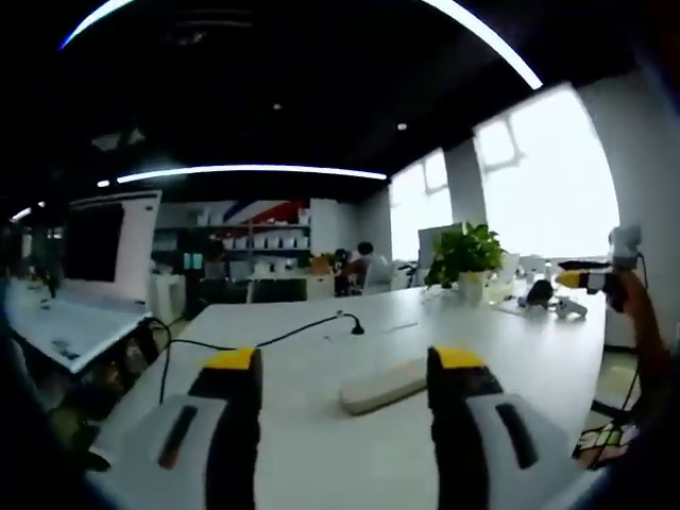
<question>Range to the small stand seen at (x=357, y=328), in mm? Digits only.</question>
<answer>602</answer>
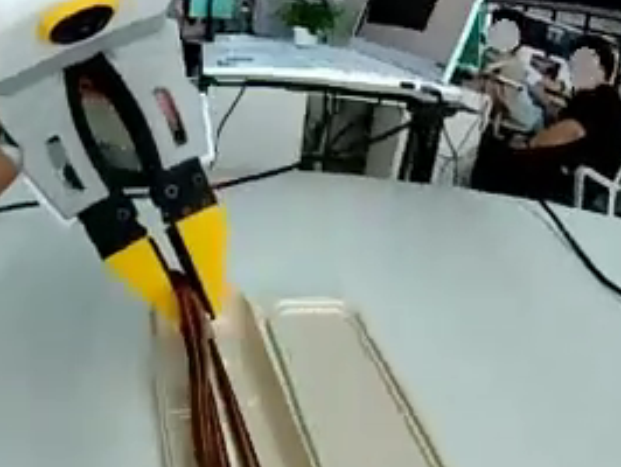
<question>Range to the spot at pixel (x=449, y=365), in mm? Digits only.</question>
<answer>267</answer>
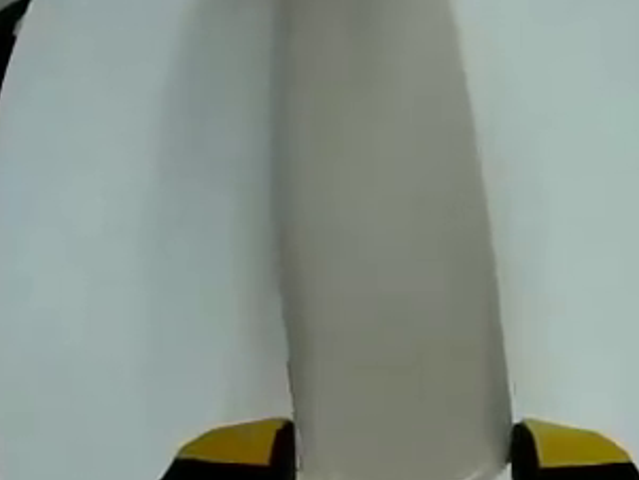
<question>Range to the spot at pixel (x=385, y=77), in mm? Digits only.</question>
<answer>107</answer>
